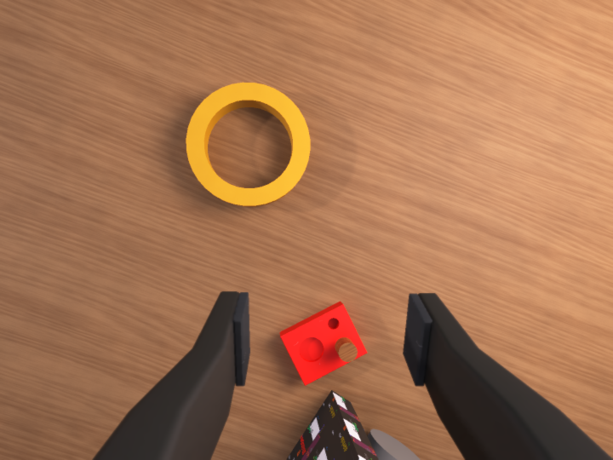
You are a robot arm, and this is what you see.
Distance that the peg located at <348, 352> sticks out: 2.0 cm
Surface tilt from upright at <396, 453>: 0°
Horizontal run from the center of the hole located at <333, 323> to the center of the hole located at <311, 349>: 3.0 cm
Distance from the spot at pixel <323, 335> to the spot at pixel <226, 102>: 21.9 cm
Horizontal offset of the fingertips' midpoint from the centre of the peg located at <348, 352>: 9.4 cm
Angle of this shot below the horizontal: 85°
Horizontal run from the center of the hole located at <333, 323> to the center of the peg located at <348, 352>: 2.2 cm
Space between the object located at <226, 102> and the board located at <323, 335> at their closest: 10.9 cm
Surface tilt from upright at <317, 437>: 0°
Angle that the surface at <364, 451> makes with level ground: 90°
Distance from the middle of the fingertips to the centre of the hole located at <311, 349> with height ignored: 8.4 cm
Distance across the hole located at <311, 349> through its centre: 2.2 cm
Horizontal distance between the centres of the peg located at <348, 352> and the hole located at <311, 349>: 2.9 cm
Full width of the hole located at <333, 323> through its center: 1.0 cm
